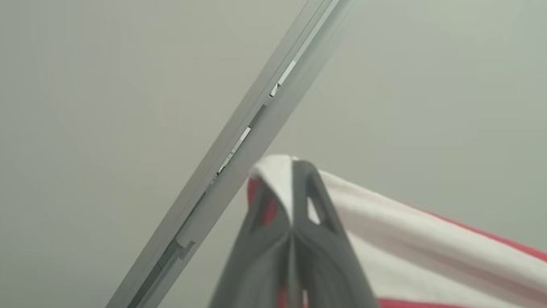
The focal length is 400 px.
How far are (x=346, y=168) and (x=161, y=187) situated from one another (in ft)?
0.945

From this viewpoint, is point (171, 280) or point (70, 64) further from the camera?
point (171, 280)

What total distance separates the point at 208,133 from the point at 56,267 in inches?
10.96

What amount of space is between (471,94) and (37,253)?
0.712m

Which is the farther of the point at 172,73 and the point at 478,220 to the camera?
the point at 478,220

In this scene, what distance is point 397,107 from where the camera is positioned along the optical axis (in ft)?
2.127

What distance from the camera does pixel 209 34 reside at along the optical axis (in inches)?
20.62

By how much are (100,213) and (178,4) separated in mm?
302

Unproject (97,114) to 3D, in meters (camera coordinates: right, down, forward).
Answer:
(-0.226, -0.051, 0.524)

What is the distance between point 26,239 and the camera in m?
0.557

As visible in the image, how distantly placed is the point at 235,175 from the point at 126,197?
0.505ft

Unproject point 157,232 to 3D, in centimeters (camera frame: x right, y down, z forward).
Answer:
(-16.8, 11.4, 60.8)

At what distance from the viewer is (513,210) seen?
792 mm

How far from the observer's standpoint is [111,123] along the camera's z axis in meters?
0.532

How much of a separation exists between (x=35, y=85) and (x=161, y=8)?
0.177 metres

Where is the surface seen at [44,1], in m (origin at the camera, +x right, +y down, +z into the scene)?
(-0.267, -0.177, 0.461)

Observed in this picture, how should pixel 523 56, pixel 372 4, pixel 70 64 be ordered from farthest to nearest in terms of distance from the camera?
1. pixel 523 56
2. pixel 372 4
3. pixel 70 64

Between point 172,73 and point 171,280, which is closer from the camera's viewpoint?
point 172,73

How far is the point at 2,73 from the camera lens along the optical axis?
0.478m

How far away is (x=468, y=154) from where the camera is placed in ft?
2.353

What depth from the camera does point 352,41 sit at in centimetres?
59.1

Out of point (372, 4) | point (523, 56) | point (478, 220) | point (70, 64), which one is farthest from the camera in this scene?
point (478, 220)

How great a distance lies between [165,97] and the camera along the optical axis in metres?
0.539
